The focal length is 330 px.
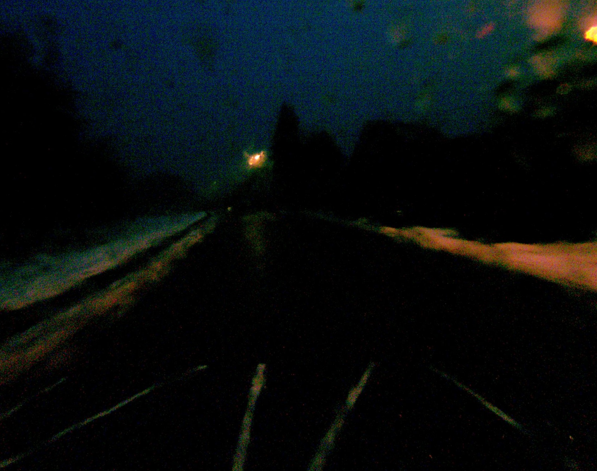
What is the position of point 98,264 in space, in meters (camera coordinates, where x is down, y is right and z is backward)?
(0.71, -4.99, -7.68)

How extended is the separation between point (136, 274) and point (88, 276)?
3.16 feet

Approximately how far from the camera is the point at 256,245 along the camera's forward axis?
11719mm

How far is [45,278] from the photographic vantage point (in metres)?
6.51

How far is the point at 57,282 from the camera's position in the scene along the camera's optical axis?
20.6ft

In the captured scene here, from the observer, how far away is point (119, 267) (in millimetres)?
7711

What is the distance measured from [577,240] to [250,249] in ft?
30.6

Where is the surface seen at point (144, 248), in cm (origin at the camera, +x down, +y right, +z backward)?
(40, -486, -974)

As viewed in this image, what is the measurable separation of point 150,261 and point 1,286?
3.14 m

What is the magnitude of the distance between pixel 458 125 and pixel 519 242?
10228mm

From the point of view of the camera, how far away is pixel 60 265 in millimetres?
7813

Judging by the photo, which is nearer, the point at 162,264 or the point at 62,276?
the point at 62,276

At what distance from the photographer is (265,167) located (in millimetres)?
70719

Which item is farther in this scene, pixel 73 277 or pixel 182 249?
pixel 182 249

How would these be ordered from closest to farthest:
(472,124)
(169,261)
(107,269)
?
(472,124) → (107,269) → (169,261)

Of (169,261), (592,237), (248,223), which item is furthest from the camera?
(248,223)

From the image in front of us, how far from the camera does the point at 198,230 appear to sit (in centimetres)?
1553

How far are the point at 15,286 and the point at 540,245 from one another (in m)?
14.1

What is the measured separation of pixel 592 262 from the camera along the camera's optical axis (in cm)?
819

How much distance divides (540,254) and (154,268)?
31.1 ft

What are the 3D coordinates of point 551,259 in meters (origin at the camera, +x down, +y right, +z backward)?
(0.49, 5.82, -8.59)

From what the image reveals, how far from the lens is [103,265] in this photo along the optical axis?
7.53m

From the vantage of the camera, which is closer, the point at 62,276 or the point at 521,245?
the point at 62,276
